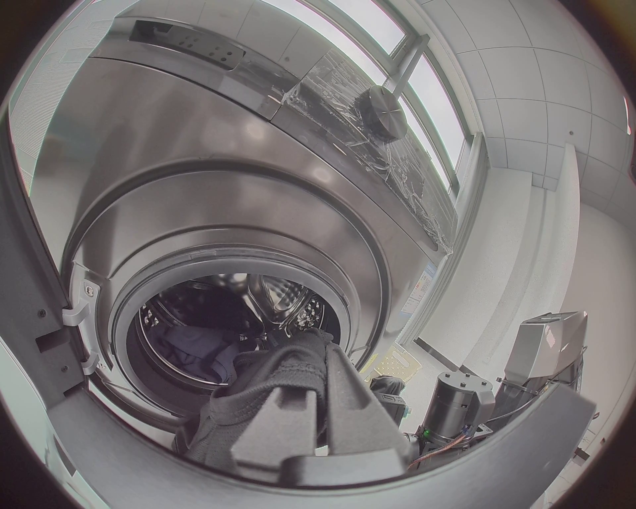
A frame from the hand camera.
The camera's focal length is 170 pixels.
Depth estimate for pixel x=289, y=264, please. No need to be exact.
approximately 16 cm

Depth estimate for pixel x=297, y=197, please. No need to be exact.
approximately 14 cm

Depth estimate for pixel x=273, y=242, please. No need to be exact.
approximately 15 cm

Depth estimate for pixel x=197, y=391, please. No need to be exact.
approximately 21 cm

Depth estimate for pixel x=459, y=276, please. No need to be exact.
approximately 176 cm

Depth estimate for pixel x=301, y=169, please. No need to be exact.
approximately 13 cm

